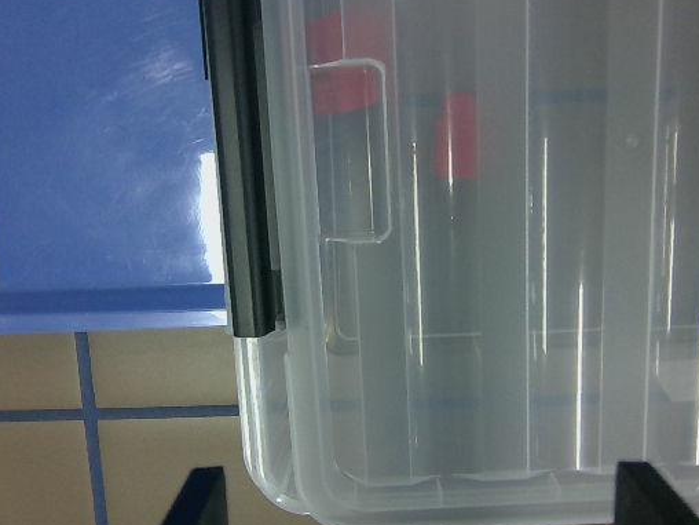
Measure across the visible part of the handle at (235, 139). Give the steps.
True size: about 2.4 cm
Endpoints: (216, 141), (268, 137)
Size in pixels = sqrt((268 - 216)^2 + (141 - 137)^2) = 52 px
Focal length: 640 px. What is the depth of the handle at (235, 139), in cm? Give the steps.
Distance from the camera = focal length * true size / size in pixels = 640 * 2.4 / 52 = 29.5 cm
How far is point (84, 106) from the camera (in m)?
0.456
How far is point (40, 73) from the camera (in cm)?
45.1
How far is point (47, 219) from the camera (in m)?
0.471
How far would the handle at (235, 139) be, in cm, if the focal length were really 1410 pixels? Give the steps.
Distance from the camera = focal length * true size / size in pixels = 1410 * 2.4 / 52 = 65.1 cm
